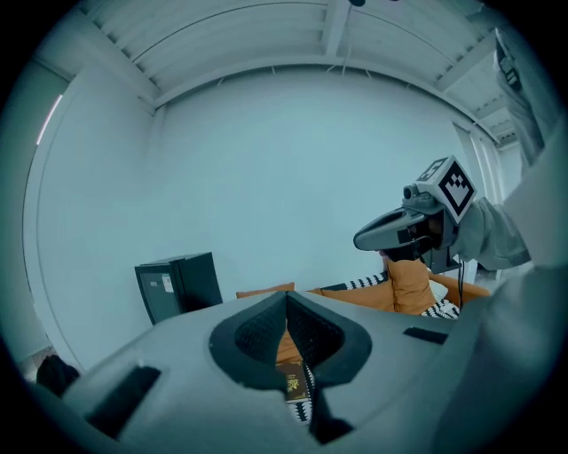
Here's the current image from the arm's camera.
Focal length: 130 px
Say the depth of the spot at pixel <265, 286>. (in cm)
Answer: 91.3 centimetres
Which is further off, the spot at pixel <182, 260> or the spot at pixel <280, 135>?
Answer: the spot at pixel <280, 135>
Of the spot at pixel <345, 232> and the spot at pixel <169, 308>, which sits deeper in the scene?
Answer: the spot at pixel <345, 232>
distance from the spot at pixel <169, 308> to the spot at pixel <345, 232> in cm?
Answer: 120.3 centimetres
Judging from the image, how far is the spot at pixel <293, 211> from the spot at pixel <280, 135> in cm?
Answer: 61.9 centimetres
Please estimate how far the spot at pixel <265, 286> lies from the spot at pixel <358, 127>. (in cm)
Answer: 151.3 centimetres
